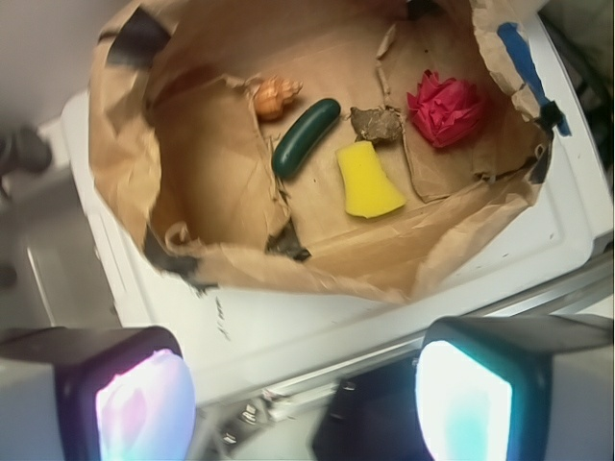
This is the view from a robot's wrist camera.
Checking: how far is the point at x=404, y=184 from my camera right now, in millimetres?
252 mm.
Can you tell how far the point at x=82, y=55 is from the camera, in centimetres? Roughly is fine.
24 cm.
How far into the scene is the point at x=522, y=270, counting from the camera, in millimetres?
250 mm.
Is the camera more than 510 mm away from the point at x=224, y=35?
No.
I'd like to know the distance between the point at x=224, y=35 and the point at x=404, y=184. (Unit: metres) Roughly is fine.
0.18 m.
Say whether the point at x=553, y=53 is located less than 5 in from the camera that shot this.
No.
